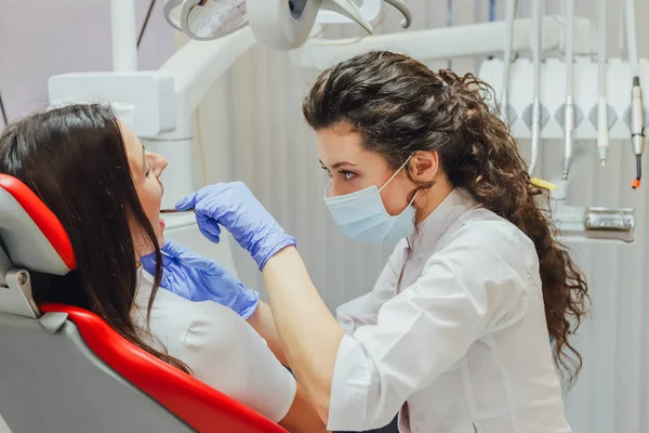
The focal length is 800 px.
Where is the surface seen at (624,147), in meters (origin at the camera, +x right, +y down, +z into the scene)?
(0.84, -0.19, 2.24)

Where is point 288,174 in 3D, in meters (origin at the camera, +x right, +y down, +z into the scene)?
(-0.12, -0.14, 2.62)

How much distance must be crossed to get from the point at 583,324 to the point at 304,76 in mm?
1130

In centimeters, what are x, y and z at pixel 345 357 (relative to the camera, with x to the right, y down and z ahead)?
(3, 21, 121)

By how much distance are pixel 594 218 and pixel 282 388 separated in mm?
881

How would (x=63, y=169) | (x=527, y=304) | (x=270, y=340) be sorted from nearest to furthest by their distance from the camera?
1. (x=63, y=169)
2. (x=527, y=304)
3. (x=270, y=340)

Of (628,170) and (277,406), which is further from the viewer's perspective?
(628,170)

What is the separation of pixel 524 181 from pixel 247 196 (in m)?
0.51

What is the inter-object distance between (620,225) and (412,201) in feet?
1.92

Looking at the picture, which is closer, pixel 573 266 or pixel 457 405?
pixel 457 405

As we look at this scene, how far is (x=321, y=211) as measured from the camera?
260 centimetres

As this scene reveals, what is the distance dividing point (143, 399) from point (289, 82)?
1.65 metres

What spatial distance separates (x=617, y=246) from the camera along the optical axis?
7.55ft

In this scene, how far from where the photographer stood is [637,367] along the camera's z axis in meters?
2.37

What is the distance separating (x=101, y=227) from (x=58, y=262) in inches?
4.6

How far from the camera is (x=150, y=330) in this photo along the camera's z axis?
1162mm

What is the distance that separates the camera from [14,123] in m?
1.18

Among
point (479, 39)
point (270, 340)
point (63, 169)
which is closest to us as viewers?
point (63, 169)

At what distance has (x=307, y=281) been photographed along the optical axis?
1269 mm

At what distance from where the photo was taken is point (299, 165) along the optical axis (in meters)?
2.61

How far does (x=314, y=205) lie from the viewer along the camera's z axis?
8.55ft

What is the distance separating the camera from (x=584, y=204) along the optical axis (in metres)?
2.30

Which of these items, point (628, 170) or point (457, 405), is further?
point (628, 170)
